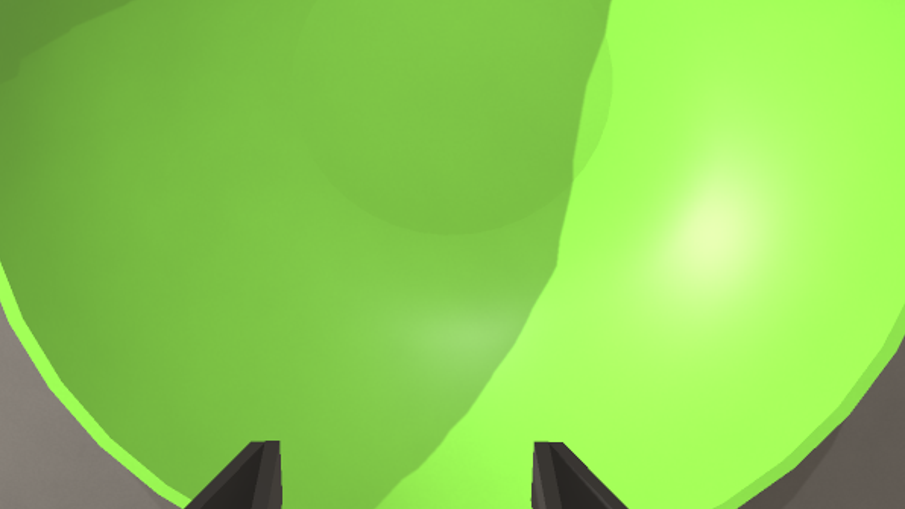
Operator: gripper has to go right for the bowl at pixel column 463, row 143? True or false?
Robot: true
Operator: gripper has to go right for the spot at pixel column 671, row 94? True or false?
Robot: true
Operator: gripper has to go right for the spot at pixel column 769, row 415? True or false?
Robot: true
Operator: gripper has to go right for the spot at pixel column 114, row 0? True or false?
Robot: false
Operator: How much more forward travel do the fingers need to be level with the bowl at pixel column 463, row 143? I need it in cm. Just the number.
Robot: 14.8
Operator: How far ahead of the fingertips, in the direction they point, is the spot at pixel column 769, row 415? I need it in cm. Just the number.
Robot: 9.7
